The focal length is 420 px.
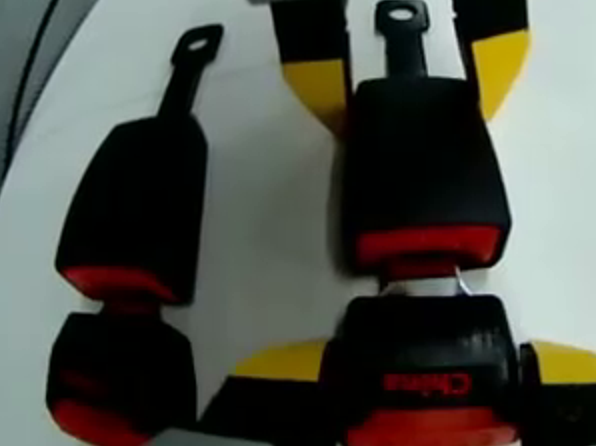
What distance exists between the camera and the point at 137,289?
0.142 m

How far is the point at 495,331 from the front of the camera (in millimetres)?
107

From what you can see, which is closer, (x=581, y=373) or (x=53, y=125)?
(x=581, y=373)

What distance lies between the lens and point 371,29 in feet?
0.664

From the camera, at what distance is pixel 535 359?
0.089 metres

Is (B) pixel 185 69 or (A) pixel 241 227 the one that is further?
(B) pixel 185 69

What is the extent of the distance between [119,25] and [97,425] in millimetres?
250

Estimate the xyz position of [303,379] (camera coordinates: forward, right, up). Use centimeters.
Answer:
(9.3, 0.0, -3.6)

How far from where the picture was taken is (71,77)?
9.55 inches

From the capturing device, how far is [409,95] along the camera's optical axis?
14.5 centimetres

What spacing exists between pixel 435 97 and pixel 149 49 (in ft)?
0.593

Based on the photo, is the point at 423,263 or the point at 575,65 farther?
the point at 575,65

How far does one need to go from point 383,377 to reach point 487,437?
0.034 metres

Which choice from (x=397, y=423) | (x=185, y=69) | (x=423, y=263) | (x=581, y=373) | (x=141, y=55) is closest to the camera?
(x=581, y=373)

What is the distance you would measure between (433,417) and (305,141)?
0.393ft

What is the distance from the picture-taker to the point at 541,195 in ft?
0.470

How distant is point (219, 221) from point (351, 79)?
76 millimetres

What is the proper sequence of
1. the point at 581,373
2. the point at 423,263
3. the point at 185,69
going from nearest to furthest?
the point at 581,373 < the point at 423,263 < the point at 185,69

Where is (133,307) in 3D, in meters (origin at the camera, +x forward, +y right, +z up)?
(0.149, -0.063, -0.032)

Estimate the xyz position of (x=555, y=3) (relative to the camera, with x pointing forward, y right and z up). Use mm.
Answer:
(188, 145, 128)

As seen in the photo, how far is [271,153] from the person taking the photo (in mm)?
179

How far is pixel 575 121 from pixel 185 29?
224 mm

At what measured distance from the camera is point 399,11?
0.202m
